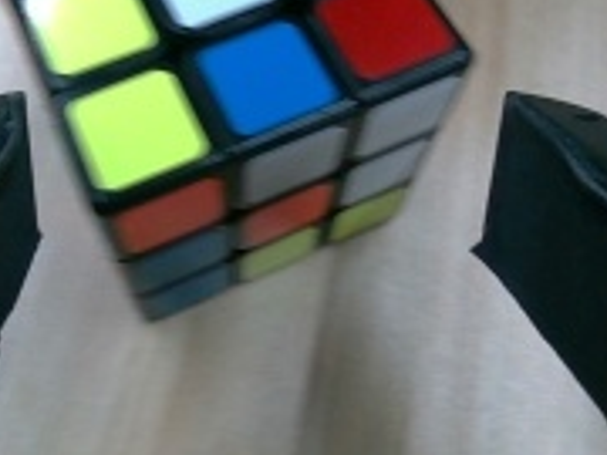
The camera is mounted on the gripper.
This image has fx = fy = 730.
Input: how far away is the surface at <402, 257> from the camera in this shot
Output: 14.9 centimeters
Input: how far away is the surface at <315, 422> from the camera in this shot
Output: 13.6 centimeters
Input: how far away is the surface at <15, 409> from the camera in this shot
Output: 13.2 centimeters
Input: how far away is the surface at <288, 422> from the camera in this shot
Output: 13.6 centimeters
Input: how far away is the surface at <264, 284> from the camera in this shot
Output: 14.4 centimeters
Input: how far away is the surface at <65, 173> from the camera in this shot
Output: 14.9 centimeters
